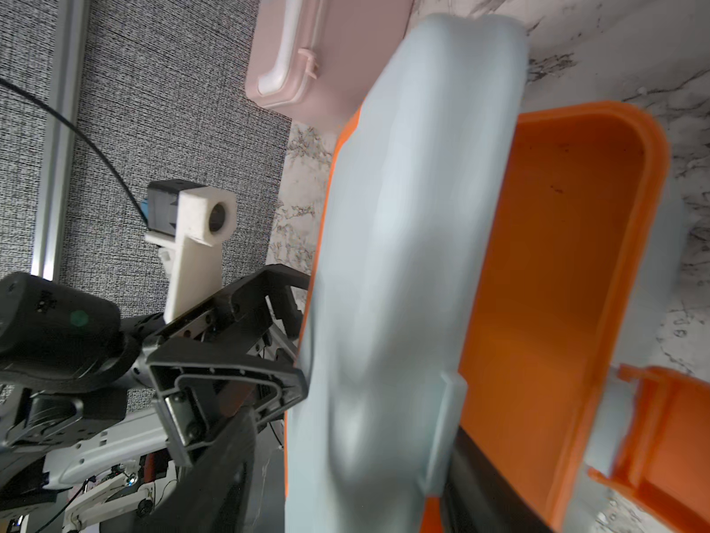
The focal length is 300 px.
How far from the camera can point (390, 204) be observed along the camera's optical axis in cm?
7.2

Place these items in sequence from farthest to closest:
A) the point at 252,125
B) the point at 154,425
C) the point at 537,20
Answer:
the point at 252,125 > the point at 154,425 > the point at 537,20

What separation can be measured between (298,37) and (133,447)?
0.489 meters

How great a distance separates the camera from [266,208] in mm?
748

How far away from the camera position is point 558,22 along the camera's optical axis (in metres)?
0.256

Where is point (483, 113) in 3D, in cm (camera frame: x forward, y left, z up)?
(6.4, -2.7, 3.0)

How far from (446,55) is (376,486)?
0.102 m

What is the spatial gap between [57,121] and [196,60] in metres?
0.270

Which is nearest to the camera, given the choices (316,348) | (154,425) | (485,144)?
(485,144)

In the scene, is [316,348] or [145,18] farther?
[145,18]

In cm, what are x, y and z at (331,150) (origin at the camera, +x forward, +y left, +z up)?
(52.2, 4.3, 19.1)

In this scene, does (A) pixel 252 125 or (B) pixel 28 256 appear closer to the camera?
(B) pixel 28 256

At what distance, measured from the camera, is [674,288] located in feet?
0.628

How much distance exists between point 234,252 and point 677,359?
73.0cm

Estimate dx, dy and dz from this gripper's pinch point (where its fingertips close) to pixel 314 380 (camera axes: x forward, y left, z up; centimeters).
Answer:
(4.6, 1.6, -0.2)

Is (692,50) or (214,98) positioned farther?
(214,98)

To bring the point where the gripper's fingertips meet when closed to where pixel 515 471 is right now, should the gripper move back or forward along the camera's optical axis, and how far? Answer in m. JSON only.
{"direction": "forward", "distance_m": 0.098}

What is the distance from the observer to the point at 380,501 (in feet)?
0.281

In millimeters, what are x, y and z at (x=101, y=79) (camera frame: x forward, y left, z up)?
(511, 460, 316)

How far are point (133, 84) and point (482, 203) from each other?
721mm

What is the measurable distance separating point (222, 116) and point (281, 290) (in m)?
0.555

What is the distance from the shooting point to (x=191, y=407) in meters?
0.159

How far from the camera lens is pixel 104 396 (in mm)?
231

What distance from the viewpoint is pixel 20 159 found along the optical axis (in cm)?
47.2

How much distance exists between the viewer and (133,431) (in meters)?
0.362

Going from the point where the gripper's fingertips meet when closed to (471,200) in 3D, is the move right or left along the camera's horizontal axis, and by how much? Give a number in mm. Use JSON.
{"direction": "right", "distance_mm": 29}

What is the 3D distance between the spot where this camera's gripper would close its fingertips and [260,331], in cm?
16.5
